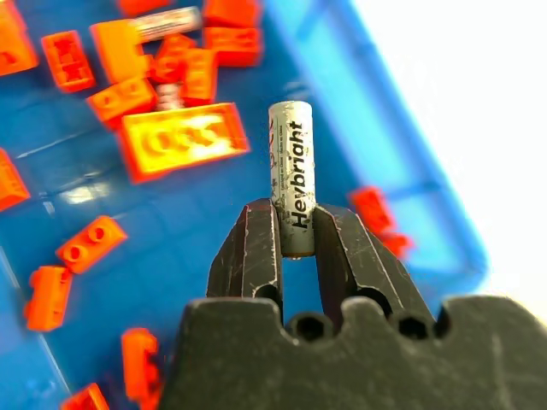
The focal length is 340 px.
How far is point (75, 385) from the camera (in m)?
0.161
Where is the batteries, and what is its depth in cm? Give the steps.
Position in the image: (291, 163)
Opposite edges: (289, 101), (295, 257)
Span in pixels = √((295 - 289)² + (257 - 101)²) = 156 px
Real span ≈ 5.0 cm
Distance = focal length × real span / span in pixels = 340 × 5.0 / 156 = 10.9 cm
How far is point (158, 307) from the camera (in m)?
0.178
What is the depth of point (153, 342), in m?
0.170
